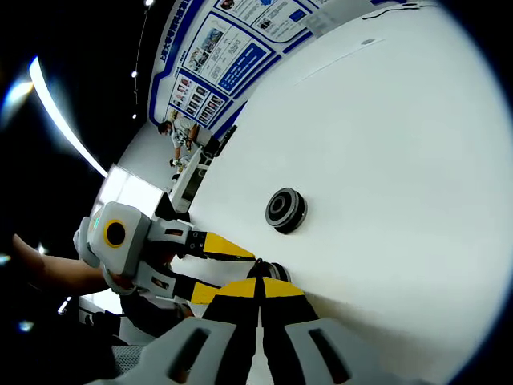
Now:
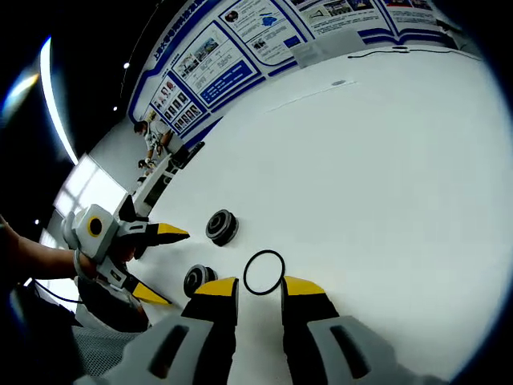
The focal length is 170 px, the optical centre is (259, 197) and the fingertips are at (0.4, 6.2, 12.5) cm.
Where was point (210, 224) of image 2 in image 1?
[271, 208]
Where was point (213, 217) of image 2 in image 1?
[274, 199]
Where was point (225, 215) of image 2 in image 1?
[290, 194]
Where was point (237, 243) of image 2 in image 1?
[308, 227]
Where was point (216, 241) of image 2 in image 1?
[281, 229]
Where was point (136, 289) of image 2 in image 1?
[195, 292]
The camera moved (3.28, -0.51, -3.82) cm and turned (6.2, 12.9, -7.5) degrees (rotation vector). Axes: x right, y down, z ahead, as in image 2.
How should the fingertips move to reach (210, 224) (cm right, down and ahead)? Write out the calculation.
Match in image 1: (271, 208)
Lens distortion: too large to triangulate
Depth ≈ 20.6 cm
Right of the camera ≈ -6.2 cm
Down from the camera ≈ 3.3 cm
Offset = (right, down, depth) - fingertips = (-6.2, 3.3, 20.6) - (0.4, 6.2, 12.5) = (-6.6, -2.9, 8.1) cm
Is that point where the fingertips would close? no
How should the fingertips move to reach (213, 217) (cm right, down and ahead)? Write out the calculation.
Match in image 1: (274, 199)
Lens distortion: small
Corrected for the turn = (274, 199) rotated by (-6.2, -12.9, 7.5) degrees = (234, 217)
Disparity in x = 234 - 213 = 21 px
Pixels from centre = 234 - 259 = -25 px
Depth = (focal length × move right - pixels from centre × move ahead) / disparity = (170 × 3.28 - (-25) × (-3.82)) / 21 = (557.6 - 95.5) / 21 = 462.1 / 21 = 22.0 cm
Right of the camera ≈ -6.2 cm
Down from the camera ≈ 2.7 cm
Offset = (right, down, depth) - fingertips = (-6.2, 2.7, 22.0) - (0.4, 6.2, 12.5) = (-6.6, -3.5, 9.5) cm
Is that point where the fingertips would close? no
